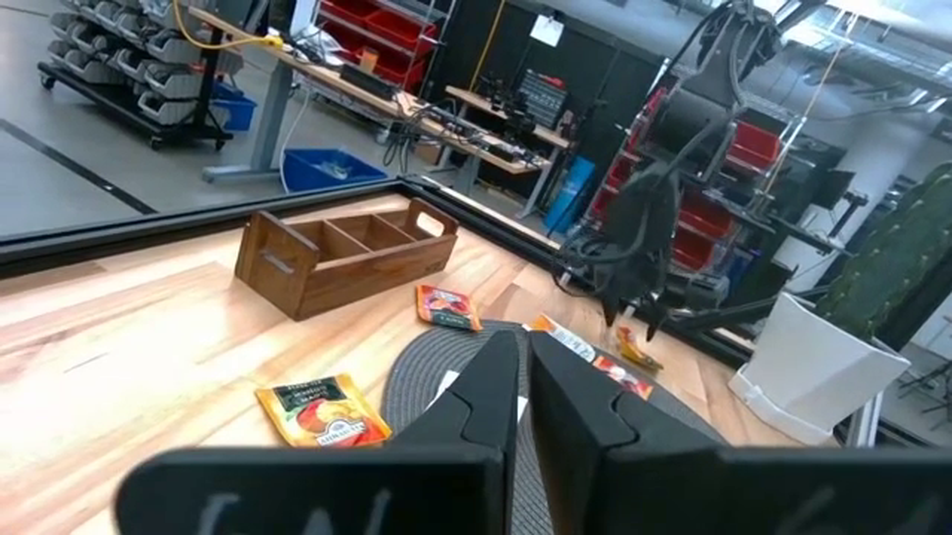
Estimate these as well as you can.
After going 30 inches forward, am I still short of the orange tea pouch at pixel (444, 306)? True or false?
False
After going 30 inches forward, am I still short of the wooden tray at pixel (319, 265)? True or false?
False
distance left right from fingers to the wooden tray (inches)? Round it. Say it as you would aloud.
Five inches left
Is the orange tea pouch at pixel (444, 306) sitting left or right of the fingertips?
Left
